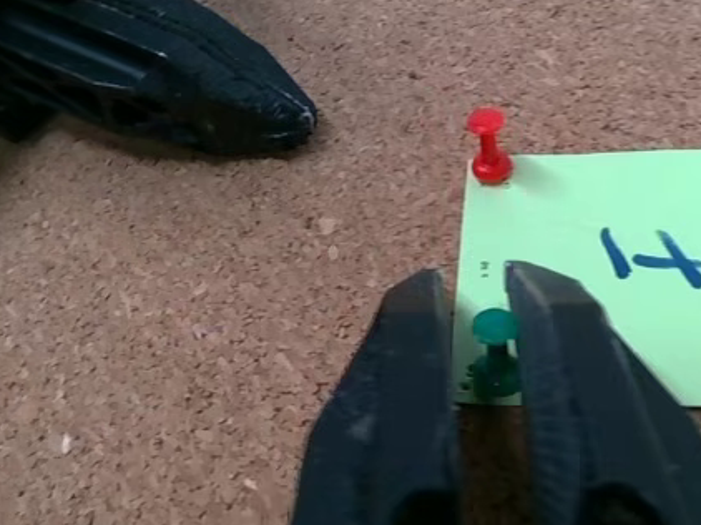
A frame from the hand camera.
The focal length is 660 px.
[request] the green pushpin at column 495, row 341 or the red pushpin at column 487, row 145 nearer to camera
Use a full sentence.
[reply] In the comparison between the green pushpin at column 495, row 341 and the red pushpin at column 487, row 145, the closer to the camera is the green pushpin.
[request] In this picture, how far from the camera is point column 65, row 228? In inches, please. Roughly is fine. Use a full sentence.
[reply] The camera sees point column 65, row 228 at a depth of 6 in.
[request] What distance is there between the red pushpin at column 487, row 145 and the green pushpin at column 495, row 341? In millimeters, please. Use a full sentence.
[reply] The estimated distance from the green pushpin at column 495, row 341 to the red pushpin at column 487, row 145 is 41 mm.
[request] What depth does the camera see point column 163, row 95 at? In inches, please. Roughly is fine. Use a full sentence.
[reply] Point column 163, row 95 has a depth from the camera of 5 in.
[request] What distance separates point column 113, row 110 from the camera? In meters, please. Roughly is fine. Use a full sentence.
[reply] In camera coordinates, point column 113, row 110 has a depth of 0.14 m.
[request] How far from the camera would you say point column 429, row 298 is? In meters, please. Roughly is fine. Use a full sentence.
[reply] Seen from the camera, point column 429, row 298 lies at a depth of 0.09 m.
